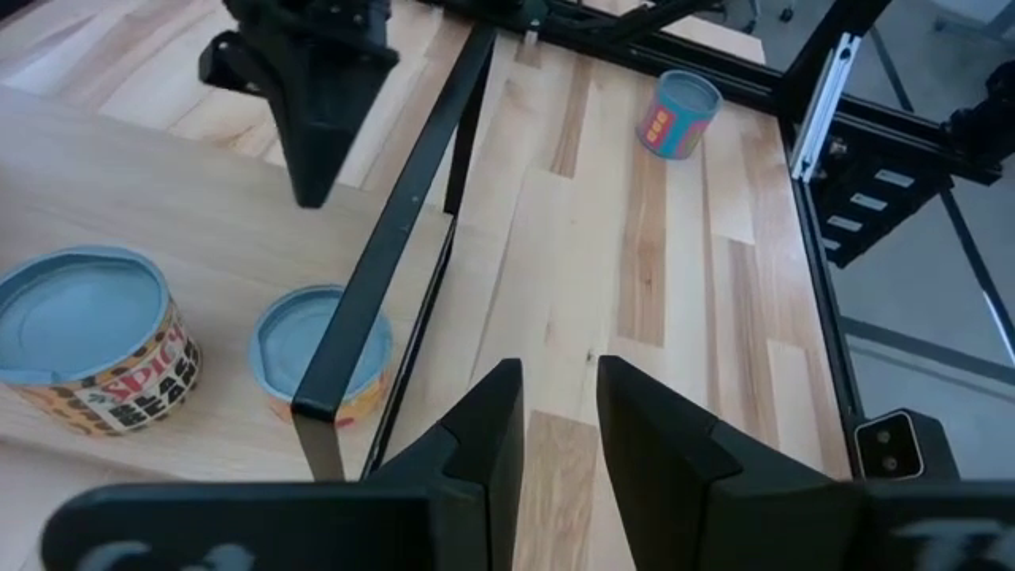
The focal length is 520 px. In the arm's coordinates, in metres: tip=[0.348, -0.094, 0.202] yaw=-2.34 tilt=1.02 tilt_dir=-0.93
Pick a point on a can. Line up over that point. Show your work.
Can: pixel (100, 354)
Spot straight below the gripper: (434, 558)
Offset right in the image ≈ -0.148 m
Offset up in the image ≈ 0.049 m
Image right, in the arm's axes = (cos(yaw), sin(yaw)) = (cos(-2.34), sin(-2.34)) = (-0.696, -0.718)
Image up, in the arm's axes = (-sin(yaw), cos(yaw)) = (0.718, -0.696)
Move = offset right × image right + offset up × image up = -0.148 × (-0.696, -0.718) + 0.049 × (0.718, -0.696) = (0.138, 0.072) m
Target = tip + move = (0.348, -0.094) + (0.138, 0.072) = (0.486, -0.022) m
Distance to move = √(0.138² + 0.072²) = 0.156 m
Lined up before the move (within 0.02 m)? 0.156 ≥ 0.02, so no
